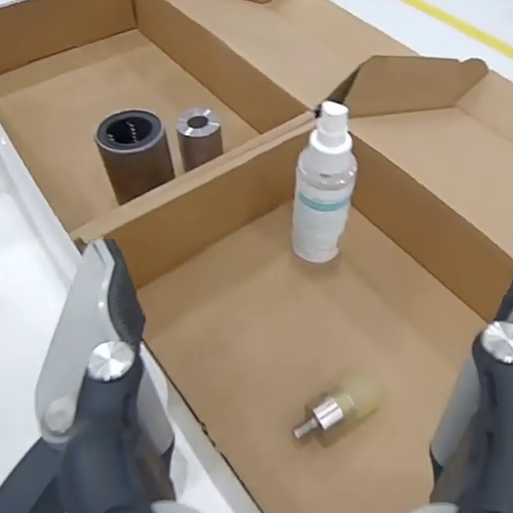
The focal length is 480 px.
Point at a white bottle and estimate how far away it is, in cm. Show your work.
Pixel: (327, 164)
Edge pixels: (296, 179), (354, 185)
Apparent size = sqrt((354 - 296)**2 + (185 - 179)**2) = 58 px
Actual size ~ 3.9 cm
Distance = focal length * actual size / apparent size = 480 * 3.9 / 58 = 32.3 cm
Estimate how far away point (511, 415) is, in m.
0.077
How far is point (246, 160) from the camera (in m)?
0.355
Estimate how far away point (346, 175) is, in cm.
31.0
